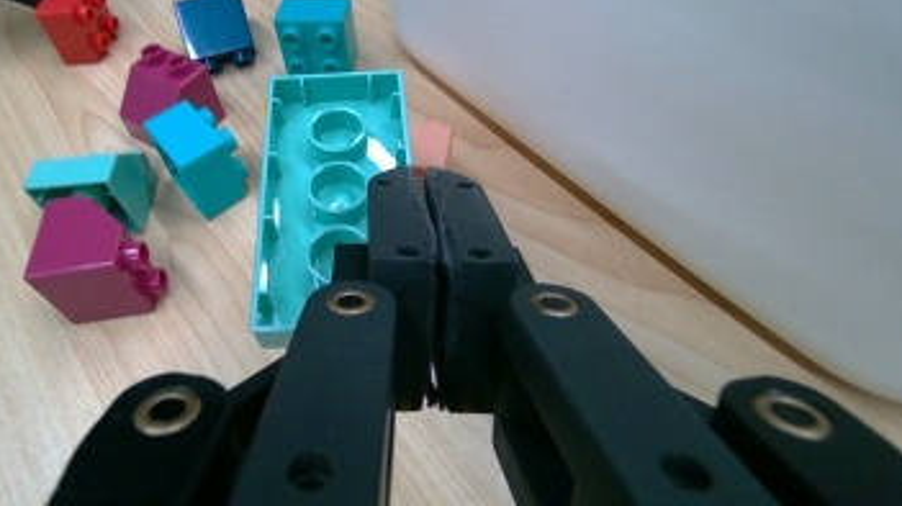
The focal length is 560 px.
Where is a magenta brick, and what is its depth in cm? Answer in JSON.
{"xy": [93, 273], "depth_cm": 17.1}
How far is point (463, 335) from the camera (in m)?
0.080
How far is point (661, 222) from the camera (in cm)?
17.0
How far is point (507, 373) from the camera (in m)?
0.077
